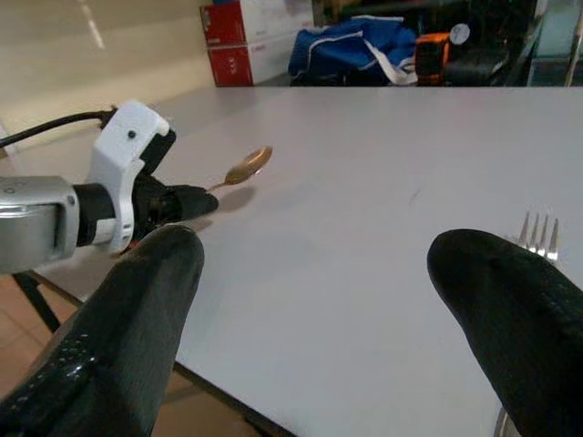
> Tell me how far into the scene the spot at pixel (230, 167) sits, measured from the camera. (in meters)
Depth: 0.470 meters.
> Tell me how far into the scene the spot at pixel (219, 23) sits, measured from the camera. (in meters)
Depth: 0.929 meters.
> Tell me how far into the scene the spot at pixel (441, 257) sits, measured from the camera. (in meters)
Depth: 0.096 meters.
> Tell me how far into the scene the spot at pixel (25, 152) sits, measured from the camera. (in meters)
Depth: 0.715 meters.
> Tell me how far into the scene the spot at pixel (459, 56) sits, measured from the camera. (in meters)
Depth: 0.734 meters.
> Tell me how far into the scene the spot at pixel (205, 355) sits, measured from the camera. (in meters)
Depth: 0.226 meters.
